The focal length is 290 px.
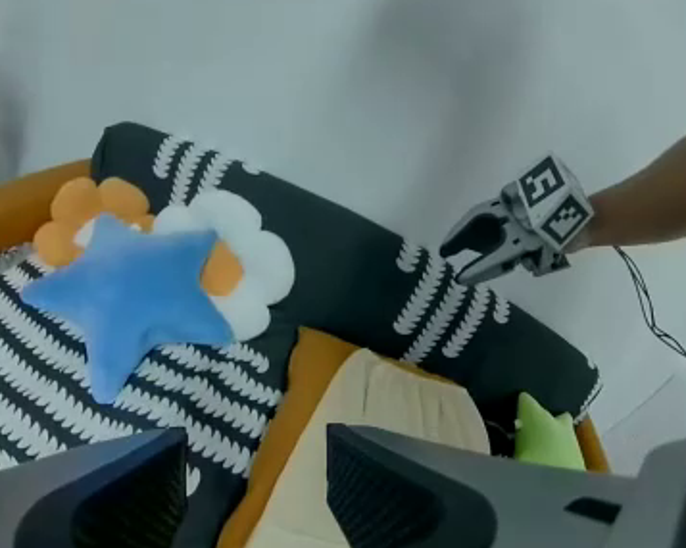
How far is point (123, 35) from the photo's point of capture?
0.47 metres

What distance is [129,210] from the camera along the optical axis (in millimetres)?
543

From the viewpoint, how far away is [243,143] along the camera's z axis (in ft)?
2.00

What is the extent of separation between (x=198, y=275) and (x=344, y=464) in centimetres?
47.5

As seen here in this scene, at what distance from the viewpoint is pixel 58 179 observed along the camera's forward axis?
44.9 cm

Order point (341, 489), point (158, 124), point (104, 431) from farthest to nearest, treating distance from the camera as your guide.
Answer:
point (158, 124) → point (104, 431) → point (341, 489)

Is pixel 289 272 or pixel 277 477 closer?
pixel 277 477

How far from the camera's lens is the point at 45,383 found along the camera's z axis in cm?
26.9

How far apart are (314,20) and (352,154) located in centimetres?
29.1

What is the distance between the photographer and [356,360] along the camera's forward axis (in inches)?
20.03

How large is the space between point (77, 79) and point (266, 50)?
59.2cm

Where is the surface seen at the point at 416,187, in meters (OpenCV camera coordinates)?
(0.161, -0.184, 0.633)

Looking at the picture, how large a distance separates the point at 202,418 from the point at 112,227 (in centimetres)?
38.5

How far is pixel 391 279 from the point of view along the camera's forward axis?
2.107 ft

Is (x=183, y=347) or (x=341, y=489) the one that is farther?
(x=183, y=347)

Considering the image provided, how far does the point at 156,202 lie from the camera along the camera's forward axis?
57.5 centimetres

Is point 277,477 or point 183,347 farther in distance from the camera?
point 183,347

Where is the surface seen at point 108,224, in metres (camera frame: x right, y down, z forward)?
(-0.435, -0.102, 0.427)

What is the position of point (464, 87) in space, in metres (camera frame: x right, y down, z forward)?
(0.257, -0.362, 0.536)

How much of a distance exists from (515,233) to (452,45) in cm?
40.4

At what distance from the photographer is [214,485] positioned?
32.2 centimetres

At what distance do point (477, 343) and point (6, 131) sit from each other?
5.617 feet

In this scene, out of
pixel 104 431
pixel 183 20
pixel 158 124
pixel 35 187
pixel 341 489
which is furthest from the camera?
pixel 158 124
